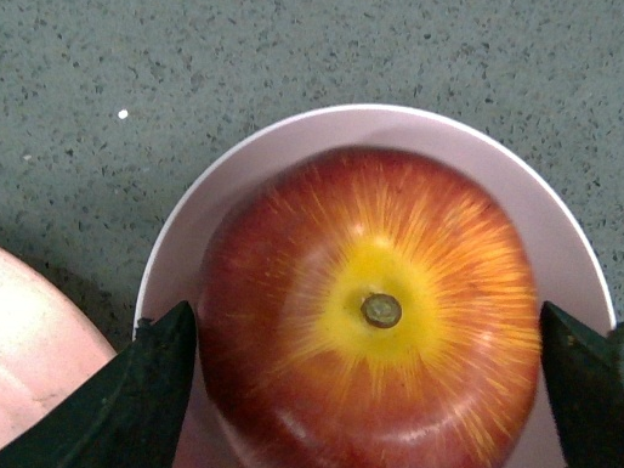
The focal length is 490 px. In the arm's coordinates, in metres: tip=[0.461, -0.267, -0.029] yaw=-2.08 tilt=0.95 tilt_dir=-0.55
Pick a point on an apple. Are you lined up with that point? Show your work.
Apple: at (370, 321)
Where the gripper would land if lowered straight down: (363, 318)
Error right in the picture: about -0.001 m
Error up in the picture: about -0.004 m
Picture right, in the arm's axes = (cos(yaw), sin(yaw)) = (cos(-2.08), sin(-2.08)) = (-0.487, -0.873)
Picture up, in the arm's axes = (-sin(yaw), cos(yaw)) = (0.873, -0.487)
Move = error right * picture right + error up * picture up = -0.001 * (-0.487, -0.873) + (-0.004) * (0.873, -0.487) = (-0.003, 0.003) m
New position = tip + move = (0.461, -0.267) + (-0.003, 0.003) = (0.458, -0.264) m
Length of the move = sqrt((-0.003)^2 + 0.003^2) = 0.004 m
Lined up (within 0.02 m)? 0.004 < 0.02, so yes
